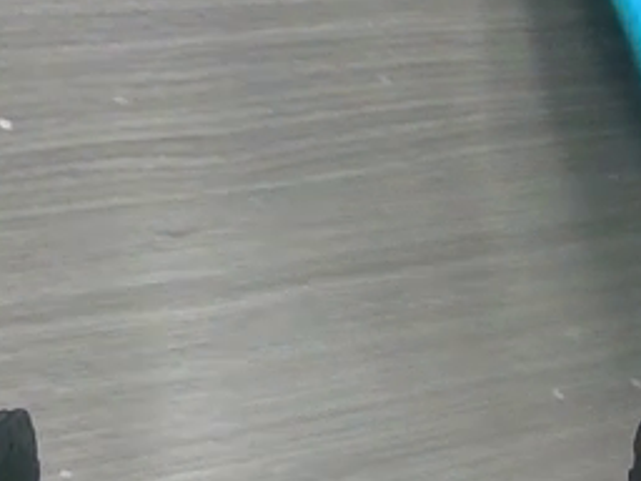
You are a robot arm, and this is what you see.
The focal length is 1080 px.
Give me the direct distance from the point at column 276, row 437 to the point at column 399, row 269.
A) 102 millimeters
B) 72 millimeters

B)

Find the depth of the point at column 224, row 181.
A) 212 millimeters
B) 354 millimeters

B)

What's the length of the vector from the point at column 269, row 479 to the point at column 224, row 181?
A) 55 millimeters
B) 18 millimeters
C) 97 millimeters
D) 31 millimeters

C)

